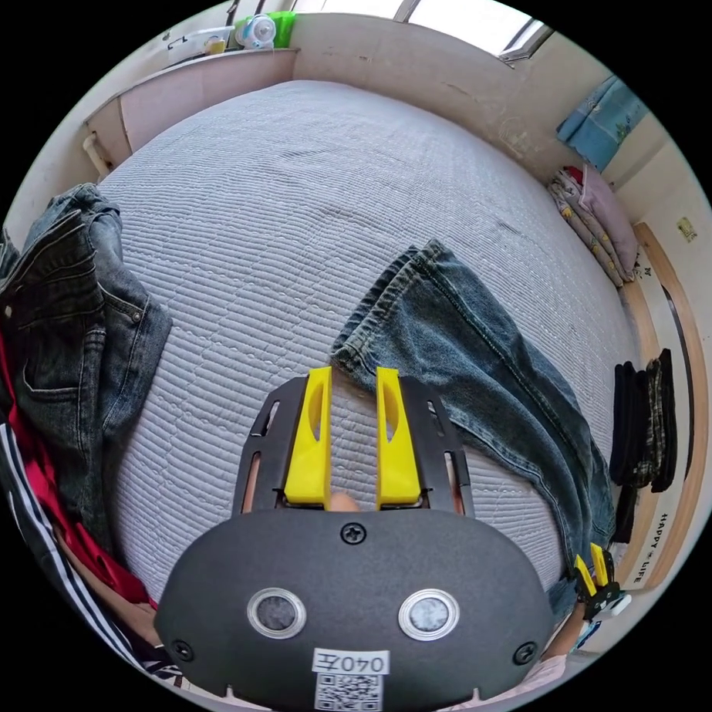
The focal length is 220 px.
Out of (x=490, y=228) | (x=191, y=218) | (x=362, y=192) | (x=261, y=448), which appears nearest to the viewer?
(x=261, y=448)

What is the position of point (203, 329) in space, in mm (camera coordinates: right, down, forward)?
(-152, -27, 184)

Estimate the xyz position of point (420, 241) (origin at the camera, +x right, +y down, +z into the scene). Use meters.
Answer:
(0.093, -0.167, 0.286)

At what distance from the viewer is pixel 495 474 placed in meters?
0.207

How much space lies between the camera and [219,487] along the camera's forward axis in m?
0.146

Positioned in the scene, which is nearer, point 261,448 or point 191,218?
point 261,448

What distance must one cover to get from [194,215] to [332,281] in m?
0.234

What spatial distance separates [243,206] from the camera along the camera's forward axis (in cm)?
23.8

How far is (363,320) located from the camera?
21.4cm

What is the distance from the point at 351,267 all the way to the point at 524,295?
12.90 inches

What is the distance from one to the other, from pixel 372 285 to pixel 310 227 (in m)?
0.116

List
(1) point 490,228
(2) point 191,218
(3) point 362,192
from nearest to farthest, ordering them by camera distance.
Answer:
(2) point 191,218
(3) point 362,192
(1) point 490,228

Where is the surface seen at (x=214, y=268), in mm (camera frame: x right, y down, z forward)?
(-159, -101, 204)

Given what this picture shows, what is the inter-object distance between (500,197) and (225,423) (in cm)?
79.9

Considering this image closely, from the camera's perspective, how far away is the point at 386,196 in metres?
0.306

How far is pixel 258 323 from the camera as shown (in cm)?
19.9

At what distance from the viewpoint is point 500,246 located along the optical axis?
349 mm

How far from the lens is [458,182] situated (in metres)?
0.401

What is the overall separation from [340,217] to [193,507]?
0.376 metres

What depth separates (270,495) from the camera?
0.057 meters

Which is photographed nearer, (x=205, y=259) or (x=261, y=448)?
(x=261, y=448)

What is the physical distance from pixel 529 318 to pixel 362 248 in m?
0.309

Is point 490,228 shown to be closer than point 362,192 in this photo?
No
